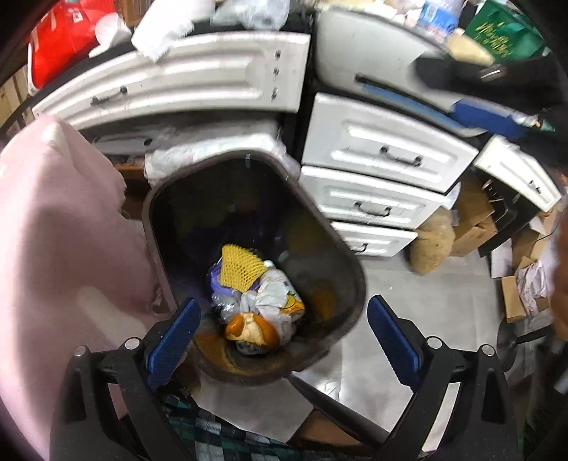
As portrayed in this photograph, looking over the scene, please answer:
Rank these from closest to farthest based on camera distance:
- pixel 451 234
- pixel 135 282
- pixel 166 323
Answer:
pixel 166 323 → pixel 135 282 → pixel 451 234

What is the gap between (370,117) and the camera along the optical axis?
342mm

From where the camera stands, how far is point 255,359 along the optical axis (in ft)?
1.16

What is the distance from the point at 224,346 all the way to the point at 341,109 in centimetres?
47.5

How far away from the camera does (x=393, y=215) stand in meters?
0.58

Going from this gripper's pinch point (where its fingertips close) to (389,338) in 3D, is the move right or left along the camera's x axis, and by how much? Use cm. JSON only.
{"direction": "right", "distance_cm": 4.7}

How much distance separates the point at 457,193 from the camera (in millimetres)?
668

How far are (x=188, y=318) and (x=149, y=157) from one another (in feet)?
1.69

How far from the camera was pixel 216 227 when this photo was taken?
0.42m

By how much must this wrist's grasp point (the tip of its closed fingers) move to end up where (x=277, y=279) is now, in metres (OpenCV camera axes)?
(-0.014, 0.049, 0.303)

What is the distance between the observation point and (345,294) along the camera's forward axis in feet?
0.86

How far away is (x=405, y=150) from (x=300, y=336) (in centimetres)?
43.7

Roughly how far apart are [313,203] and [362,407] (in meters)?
0.74

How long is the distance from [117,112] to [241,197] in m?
0.35

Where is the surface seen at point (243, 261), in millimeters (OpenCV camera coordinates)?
(-83, 49, 435)

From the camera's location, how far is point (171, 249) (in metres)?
0.28

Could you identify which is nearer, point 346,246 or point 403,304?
point 346,246

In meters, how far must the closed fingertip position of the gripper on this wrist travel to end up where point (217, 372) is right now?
0.12

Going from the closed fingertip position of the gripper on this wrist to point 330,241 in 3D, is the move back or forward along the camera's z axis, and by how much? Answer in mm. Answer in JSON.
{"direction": "forward", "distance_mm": 132}

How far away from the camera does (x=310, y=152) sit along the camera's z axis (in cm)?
43.6

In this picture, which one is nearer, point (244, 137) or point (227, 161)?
point (227, 161)

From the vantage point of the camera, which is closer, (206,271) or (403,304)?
(206,271)

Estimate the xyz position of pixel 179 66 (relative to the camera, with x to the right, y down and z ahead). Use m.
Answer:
(-0.179, -0.290, 0.249)

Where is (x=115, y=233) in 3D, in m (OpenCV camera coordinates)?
(-0.154, -0.004, 0.155)

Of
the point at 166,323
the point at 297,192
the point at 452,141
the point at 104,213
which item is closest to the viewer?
the point at 166,323

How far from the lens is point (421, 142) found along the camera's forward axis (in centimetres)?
37.0

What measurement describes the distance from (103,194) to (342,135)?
1.369 feet
